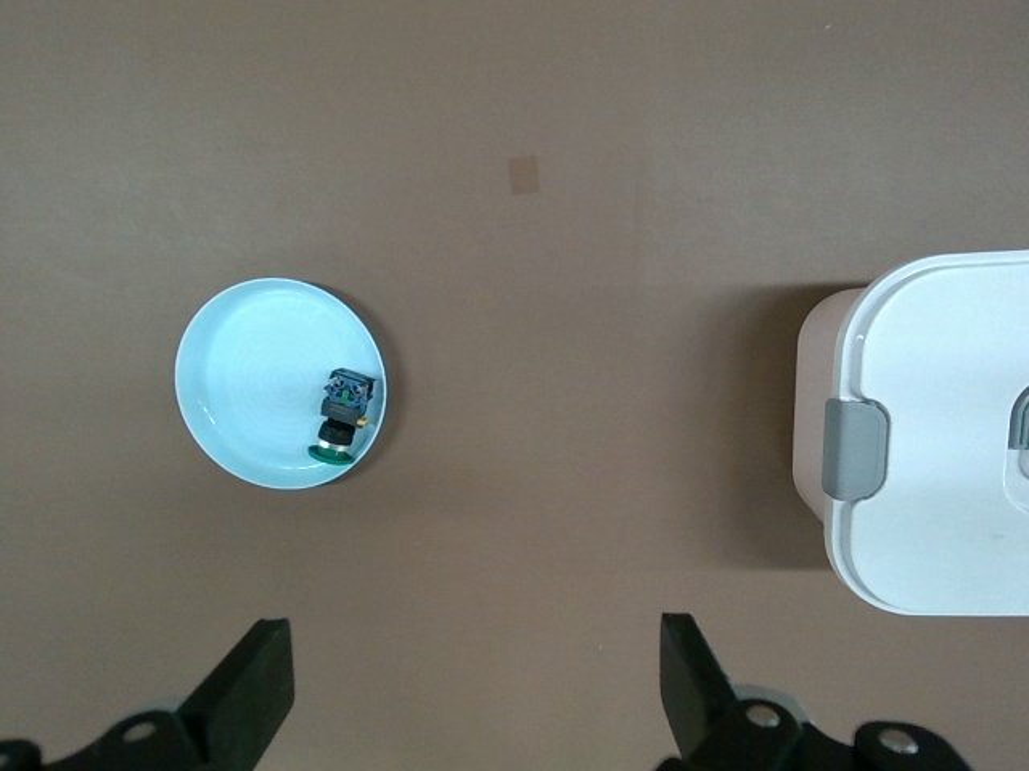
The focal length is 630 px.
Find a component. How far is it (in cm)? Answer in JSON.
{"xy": [343, 416], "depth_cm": 52.6}
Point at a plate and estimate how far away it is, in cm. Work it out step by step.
Position in the image: (251, 362)
Edge pixels: (281, 278), (281, 489)
Span in the image = 489 - 278 = 211 px
Real span ≈ 18.5 cm
Distance from the camera = focal length × real span / span in the image = 630 × 18.5 / 211 = 55.2 cm
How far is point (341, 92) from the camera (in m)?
0.51
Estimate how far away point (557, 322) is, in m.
0.54
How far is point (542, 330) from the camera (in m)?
0.54
